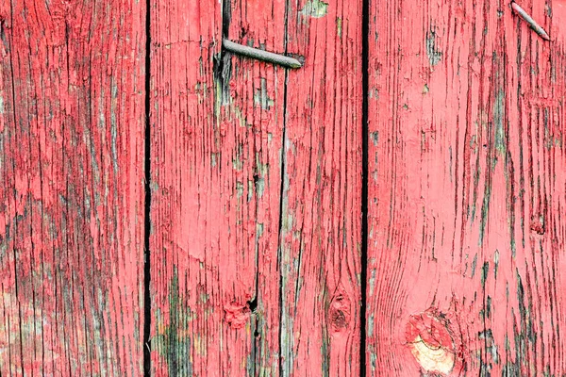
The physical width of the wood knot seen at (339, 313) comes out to 1.2 cm.
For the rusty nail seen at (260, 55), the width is 0.6 cm.
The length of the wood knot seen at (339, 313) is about 2.3 cm.
